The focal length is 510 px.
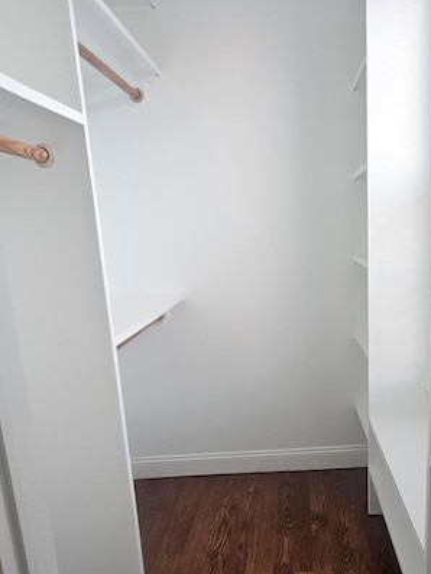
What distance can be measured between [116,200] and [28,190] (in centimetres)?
107

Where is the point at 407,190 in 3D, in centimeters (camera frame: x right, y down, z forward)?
(74, -36, 193)

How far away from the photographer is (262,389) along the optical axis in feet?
9.13

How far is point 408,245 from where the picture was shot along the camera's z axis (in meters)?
1.95

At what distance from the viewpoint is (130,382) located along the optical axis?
287 centimetres

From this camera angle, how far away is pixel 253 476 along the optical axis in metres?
2.80

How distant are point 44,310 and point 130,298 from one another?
99 cm

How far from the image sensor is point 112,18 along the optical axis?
6.22 feet

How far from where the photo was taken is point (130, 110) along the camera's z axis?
2686mm

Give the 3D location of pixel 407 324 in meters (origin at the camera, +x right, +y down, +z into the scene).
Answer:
(0.78, 0.16, 1.98)

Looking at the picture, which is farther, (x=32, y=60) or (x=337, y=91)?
(x=337, y=91)

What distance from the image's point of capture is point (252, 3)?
101 inches

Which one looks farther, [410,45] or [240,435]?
[240,435]

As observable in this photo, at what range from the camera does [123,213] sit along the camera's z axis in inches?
108

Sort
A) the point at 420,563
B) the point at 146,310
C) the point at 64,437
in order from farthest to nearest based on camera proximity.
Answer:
the point at 146,310 > the point at 64,437 > the point at 420,563

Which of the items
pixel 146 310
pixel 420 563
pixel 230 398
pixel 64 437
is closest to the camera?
pixel 420 563

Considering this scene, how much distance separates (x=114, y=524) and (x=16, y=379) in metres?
1.27

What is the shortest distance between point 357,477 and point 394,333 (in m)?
1.08

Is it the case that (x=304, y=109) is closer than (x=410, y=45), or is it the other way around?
(x=410, y=45)

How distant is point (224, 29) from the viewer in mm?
2584

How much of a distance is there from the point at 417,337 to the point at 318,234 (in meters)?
0.85

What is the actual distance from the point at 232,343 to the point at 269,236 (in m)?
0.60

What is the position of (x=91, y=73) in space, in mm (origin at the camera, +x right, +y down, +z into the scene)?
(-477, -855, 2364)
